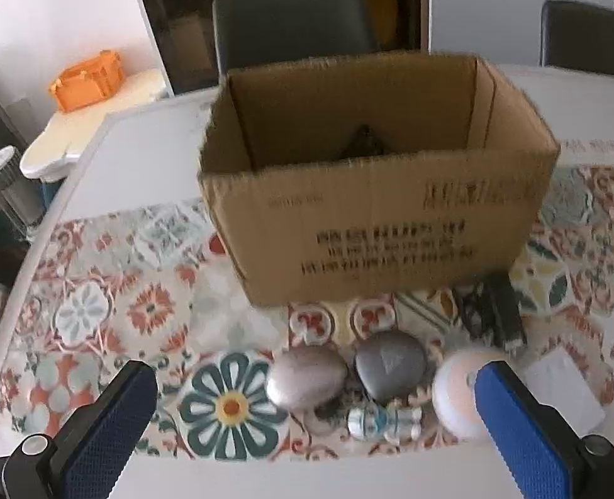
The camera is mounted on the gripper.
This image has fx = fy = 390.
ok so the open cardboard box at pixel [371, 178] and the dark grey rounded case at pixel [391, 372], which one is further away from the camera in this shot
The dark grey rounded case.
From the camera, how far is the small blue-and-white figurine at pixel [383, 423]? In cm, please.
Roughly 23.9 cm.
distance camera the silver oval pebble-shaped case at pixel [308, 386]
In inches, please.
Roughly 10.3 in.
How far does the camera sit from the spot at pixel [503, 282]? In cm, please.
Roughly 29.0 cm.
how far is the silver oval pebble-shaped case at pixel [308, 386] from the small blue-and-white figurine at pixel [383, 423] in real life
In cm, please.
Roughly 5.9 cm.
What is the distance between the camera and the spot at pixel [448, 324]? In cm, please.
Roughly 30.4 cm.
